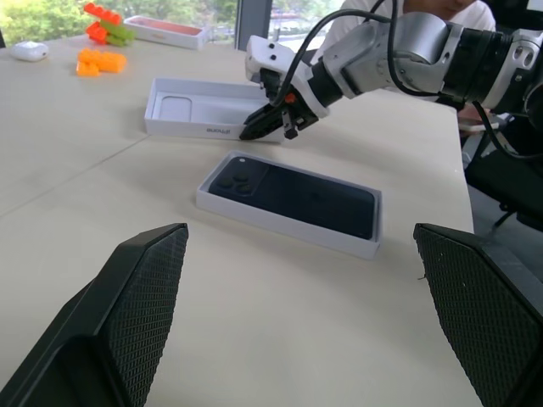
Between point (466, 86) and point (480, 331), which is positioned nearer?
point (480, 331)

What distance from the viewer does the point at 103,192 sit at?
0.973 feet

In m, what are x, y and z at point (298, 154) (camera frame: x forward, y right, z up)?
(0.402, 0.032, 0.061)

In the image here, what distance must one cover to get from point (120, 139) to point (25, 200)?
0.126 m

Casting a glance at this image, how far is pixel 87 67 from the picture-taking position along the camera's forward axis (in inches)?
20.50

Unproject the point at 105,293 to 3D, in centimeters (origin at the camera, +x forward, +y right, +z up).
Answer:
(6.3, -3.1, -1.7)

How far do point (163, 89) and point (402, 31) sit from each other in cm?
33.1

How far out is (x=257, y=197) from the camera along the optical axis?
1.009 ft

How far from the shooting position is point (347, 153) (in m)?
0.423

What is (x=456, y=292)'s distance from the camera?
81 millimetres

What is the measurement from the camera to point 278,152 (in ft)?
1.316

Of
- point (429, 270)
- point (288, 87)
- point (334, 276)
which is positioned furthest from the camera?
point (288, 87)

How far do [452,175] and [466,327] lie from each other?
0.403 m

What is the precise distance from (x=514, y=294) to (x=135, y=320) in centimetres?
7.5

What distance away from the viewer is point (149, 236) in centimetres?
8.4

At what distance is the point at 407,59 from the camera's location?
0.293 metres

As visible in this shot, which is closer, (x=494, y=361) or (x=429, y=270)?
(x=494, y=361)

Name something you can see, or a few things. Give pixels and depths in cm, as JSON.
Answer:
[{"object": "white box", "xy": [280, 227], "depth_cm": 29.0}, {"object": "lid", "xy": [191, 108], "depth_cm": 45.4}]
